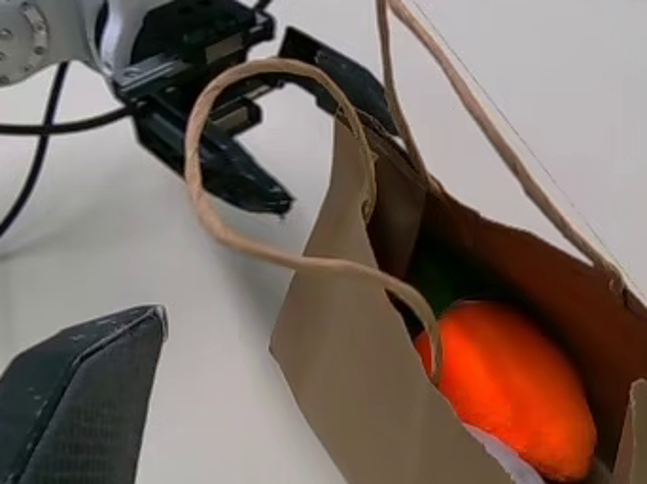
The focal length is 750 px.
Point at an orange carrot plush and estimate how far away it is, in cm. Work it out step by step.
Position in the image: (507, 382)
Endpoints: (489, 432), (550, 340)
Apparent size = √((550 - 489)² + (432 - 340)²) = 110 px
Real size ≈ 4.6 cm
Distance = focal length · real size / apparent size = 750 · 4.6 / 110 = 31.4 cm
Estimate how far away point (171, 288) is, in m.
0.412
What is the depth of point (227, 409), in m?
0.363
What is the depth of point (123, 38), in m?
0.291
